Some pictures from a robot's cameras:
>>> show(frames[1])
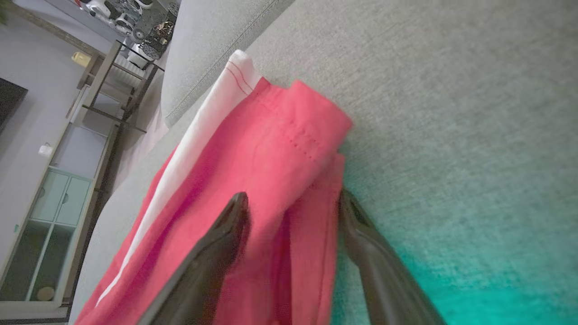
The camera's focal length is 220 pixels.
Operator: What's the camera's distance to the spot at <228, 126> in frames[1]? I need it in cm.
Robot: 15.5 centimeters
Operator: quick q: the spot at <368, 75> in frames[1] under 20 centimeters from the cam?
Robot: yes
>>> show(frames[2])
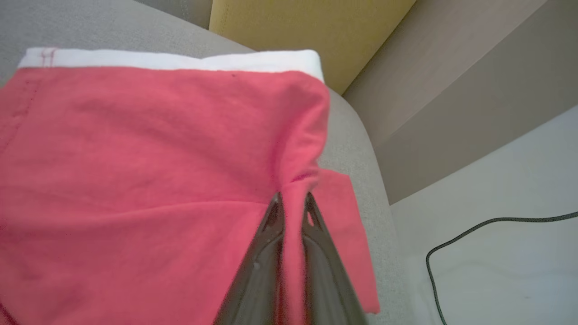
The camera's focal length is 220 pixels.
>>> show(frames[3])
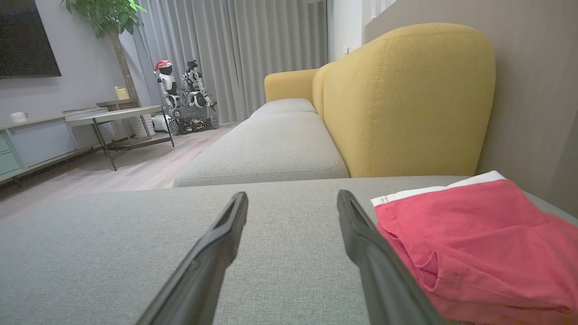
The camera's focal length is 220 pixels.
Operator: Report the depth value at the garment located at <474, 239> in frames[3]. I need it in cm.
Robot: 18.2 centimeters
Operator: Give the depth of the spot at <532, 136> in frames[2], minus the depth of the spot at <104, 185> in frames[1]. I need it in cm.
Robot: -175.7 centimeters
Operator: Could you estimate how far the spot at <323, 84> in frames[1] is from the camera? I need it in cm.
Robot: 12.9 centimeters
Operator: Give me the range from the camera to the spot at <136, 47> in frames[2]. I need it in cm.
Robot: 22.3 centimeters
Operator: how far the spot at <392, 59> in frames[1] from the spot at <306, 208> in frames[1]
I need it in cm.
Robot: 8.2 centimeters
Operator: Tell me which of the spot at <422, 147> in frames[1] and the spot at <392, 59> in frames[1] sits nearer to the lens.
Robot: the spot at <422, 147> in frames[1]
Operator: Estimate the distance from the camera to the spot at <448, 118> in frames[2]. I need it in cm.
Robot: 35.0 centimeters
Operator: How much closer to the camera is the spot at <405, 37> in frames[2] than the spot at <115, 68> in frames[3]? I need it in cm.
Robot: 252.6 centimeters
